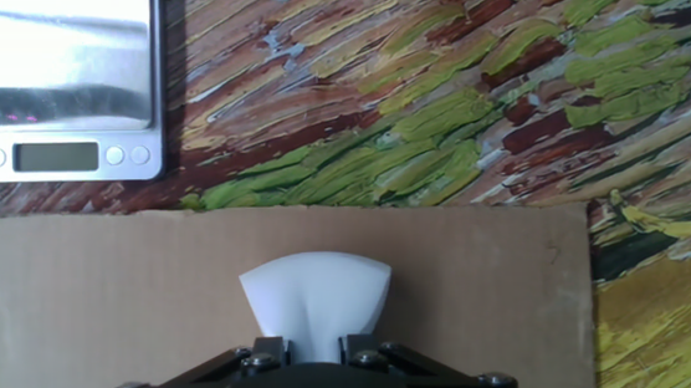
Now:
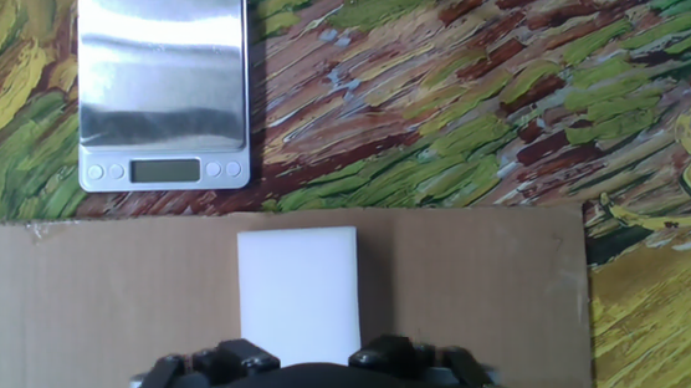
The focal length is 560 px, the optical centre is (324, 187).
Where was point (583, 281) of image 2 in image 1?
[586, 302]
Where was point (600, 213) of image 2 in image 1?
[610, 215]
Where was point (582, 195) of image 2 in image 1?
[586, 192]
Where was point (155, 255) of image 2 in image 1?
[46, 263]
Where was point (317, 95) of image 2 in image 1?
[250, 63]
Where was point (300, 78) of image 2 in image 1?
[228, 42]
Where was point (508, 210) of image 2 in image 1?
[491, 211]
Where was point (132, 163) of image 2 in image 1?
[16, 147]
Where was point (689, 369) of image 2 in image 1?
out of view
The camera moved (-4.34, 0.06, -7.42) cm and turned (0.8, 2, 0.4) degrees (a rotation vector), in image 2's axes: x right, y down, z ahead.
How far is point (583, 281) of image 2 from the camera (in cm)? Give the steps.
In image 1: (586, 302)
Lens distortion: small
With the camera's turn undone = (586, 302) rotated by (-0.8, -2, -0.4) degrees = (564, 307)
Disparity in y = 307 - 281 = 26 px
Pixels from centre = 307 - 187 = 120 px
Depth = (focal length · move down - pixels from centre · move ahead) / disparity = (560 · 0.06 - 120 · (-7.42)) / 26 = (33.6 - (-890.4)) / 26 = 924 / 26 = 35.5 cm
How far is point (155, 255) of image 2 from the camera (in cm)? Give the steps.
In image 1: (46, 263)
Lens distortion: small
With the camera's turn undone = (46, 263) rotated by (-0.8, -2, -0.4) degrees = (21, 274)
Disparity in x = 21 - 155 = -134 px
Pixels from centre = 21 - 324 = -303 px
Depth = (focal length · move right - pixels from centre · move ahead) / disparity = (560 · (-4.34) - (-303) · (-7.42)) / (-134) = (-2430.4 - 2248.26) / (-134) = -4678.66 / (-134) = 34.9 cm
